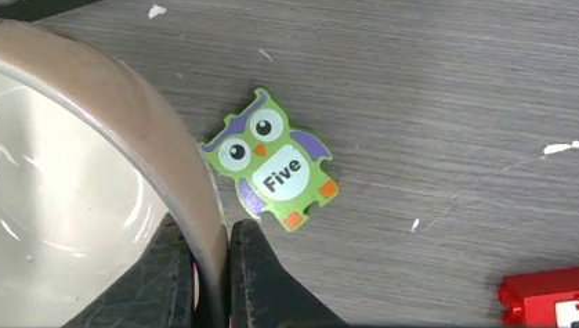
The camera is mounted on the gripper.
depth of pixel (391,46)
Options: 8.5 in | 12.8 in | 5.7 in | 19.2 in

12.8 in

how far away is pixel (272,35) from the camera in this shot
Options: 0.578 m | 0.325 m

0.325 m

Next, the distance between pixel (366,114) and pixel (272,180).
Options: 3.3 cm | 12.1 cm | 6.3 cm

6.3 cm

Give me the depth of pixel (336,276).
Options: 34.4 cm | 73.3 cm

34.4 cm

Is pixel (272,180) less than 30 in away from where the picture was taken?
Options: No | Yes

Yes

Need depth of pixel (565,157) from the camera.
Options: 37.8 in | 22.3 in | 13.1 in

13.1 in

